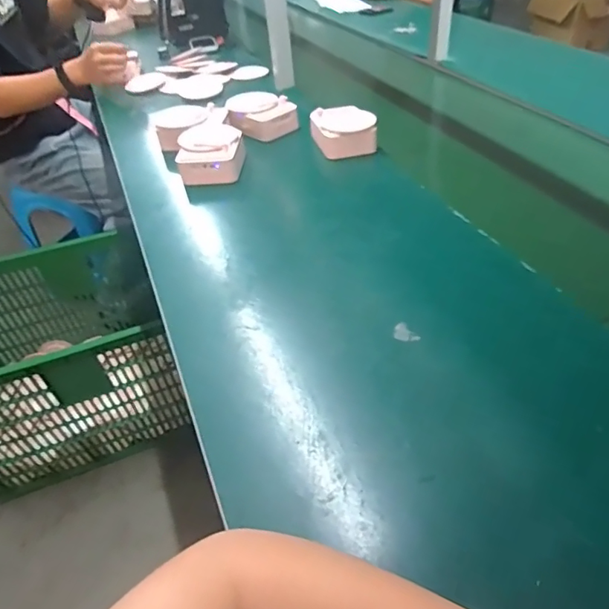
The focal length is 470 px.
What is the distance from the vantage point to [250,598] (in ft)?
0.962

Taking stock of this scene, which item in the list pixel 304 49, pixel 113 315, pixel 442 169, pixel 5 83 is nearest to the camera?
pixel 5 83

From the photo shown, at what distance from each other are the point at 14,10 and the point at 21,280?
72.3 centimetres

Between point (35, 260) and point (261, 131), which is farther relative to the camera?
point (35, 260)

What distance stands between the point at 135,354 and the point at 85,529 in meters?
0.516

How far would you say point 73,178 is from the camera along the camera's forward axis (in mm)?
1493

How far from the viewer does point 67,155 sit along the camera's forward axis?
145.7cm

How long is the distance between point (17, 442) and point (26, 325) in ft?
1.436

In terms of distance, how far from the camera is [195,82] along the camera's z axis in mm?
1312

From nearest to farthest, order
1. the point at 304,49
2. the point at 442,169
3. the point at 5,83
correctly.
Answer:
the point at 5,83, the point at 442,169, the point at 304,49

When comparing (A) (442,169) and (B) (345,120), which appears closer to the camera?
(B) (345,120)

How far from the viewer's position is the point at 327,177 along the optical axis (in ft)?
2.980

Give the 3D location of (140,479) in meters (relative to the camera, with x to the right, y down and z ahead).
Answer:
(-0.442, 0.485, 1.315)

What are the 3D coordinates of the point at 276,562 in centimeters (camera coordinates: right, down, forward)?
(-1.8, 17.3, 30.8)

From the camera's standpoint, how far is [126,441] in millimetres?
1301

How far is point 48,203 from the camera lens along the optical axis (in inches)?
70.89

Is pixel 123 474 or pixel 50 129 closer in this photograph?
pixel 123 474

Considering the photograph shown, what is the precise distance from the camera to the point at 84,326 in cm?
159.6

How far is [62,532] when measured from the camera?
4.061ft

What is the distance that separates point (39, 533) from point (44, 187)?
3.198 feet

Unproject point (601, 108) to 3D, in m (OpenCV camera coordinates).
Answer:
(0.941, -0.613, 1.458)

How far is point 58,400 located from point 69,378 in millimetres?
67

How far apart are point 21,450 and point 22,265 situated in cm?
52.7
